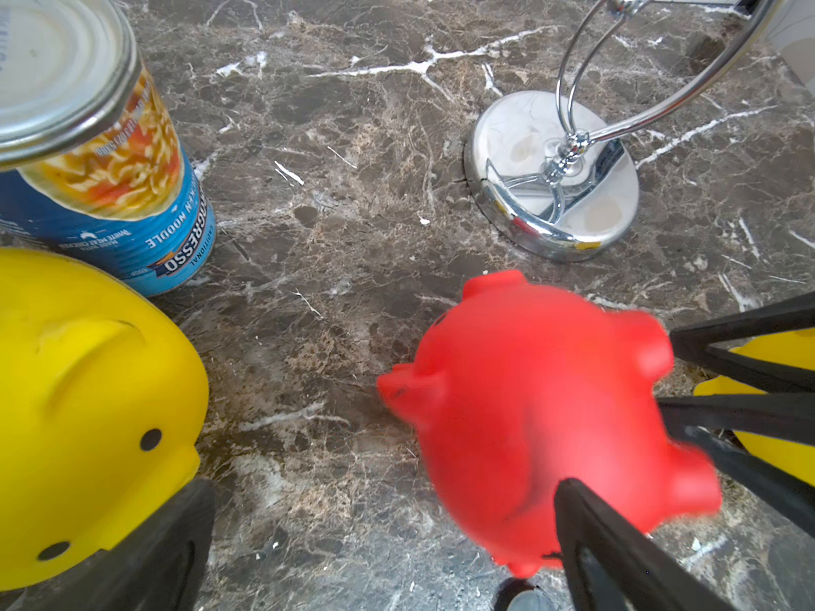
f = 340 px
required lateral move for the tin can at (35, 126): left
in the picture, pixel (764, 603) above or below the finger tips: below
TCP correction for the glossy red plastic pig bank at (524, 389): right: 0.052 m, up: 0.006 m
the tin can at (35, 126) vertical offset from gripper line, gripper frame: up: 0.087 m
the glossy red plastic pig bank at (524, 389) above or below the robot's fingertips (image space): above
